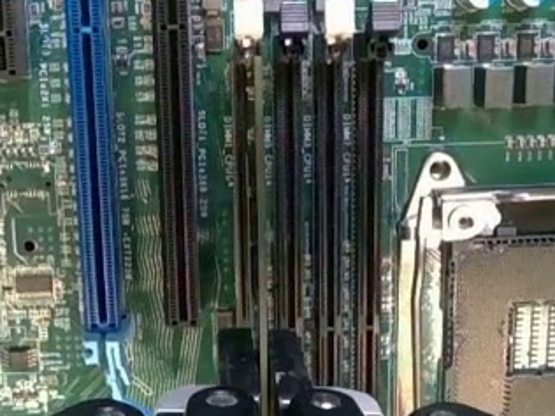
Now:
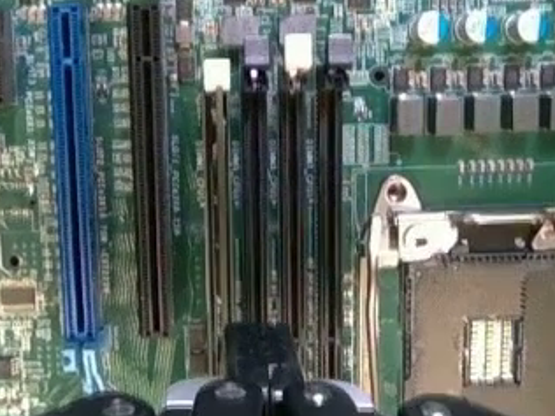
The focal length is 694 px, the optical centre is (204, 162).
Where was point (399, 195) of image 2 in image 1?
[442, 173]
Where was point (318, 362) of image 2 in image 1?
[355, 351]
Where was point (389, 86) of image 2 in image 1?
[432, 56]
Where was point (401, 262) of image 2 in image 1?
[444, 244]
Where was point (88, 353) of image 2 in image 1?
[111, 344]
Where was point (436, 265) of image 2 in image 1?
[481, 248]
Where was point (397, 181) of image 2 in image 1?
[440, 158]
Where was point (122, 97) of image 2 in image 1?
[144, 69]
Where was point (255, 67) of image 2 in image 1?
[290, 35]
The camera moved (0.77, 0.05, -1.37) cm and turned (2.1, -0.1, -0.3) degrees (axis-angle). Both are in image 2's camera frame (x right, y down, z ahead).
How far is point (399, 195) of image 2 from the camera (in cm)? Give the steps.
Match in image 1: (442, 173)
Lens distortion: small
Without the rotation = (442, 173) rotated by (-2.1, 0.1, 0.3) degrees = (444, 200)
Shift in x = 444 - 399 = 45 px
Pixels from centre = 444 - 204 = 240 px
Depth = (focal length * move right - pixels from centre * move ahead) / shift = (694 * 0.77 - 240 * (-1.37)) / 45 = (534.38 - (-328.8)) / 45 = 863.18 / 45 = 19.2 cm
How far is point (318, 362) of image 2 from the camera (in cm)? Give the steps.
Match in image 1: (355, 351)
Lens distortion: small
Without the rotation = (355, 351) rotated by (-2.1, 0.1, 0.3) degrees = (357, 379)
Shift in x = 357 - 318 = 39 px
Pixels from centre = 357 - 204 = 153 px
Depth = (focal length * move right - pixels from centre * move ahead) / shift = (694 * 0.77 - 153 * (-1.37)) / 39 = (534.38 - (-209.61)) / 39 = 743.99 / 39 = 19.1 cm
